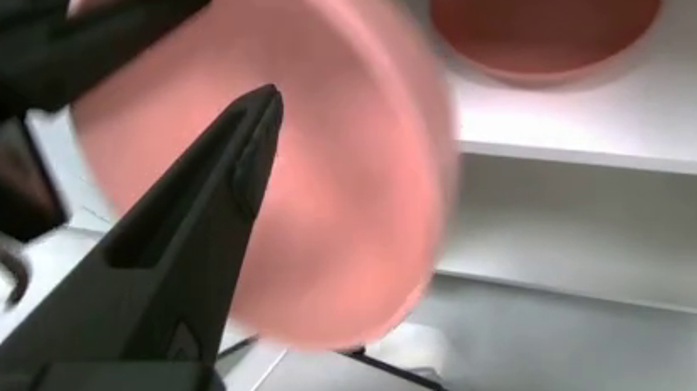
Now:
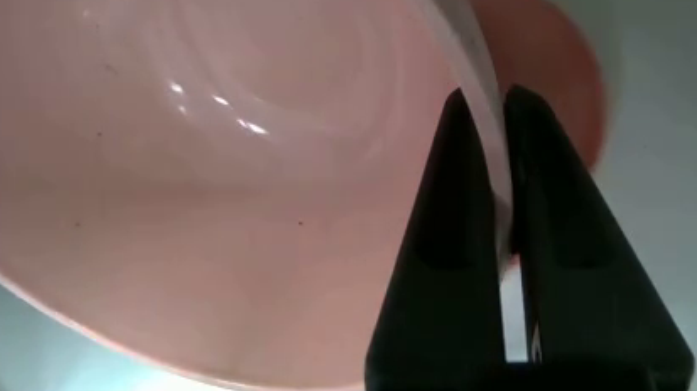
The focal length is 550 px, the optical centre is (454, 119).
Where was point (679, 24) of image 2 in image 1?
out of view
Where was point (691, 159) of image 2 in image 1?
out of view
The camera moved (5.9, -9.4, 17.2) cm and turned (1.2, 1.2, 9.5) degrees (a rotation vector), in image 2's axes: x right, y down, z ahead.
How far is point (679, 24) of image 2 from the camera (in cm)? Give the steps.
In image 1: out of view, so can't triangulate
Depth by eye: about 22.1 cm
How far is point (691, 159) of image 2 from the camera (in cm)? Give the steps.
In image 1: out of view, so can't triangulate
Depth by eye: about 18.8 cm
